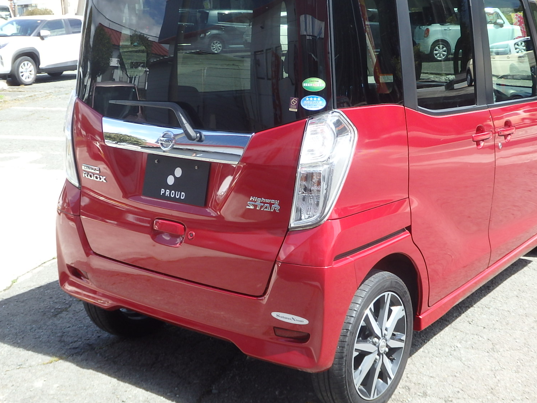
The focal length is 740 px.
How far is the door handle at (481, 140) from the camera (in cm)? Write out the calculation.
Opposite edges: (472, 136), (492, 136)
Actual span ≈ 9.3 cm
Span in the image = 492 − 472 = 20 px
Distance from the camera = focal length × actual span ÷ span in the image = 740 × 9.3 ÷ 20 = 344.1 cm
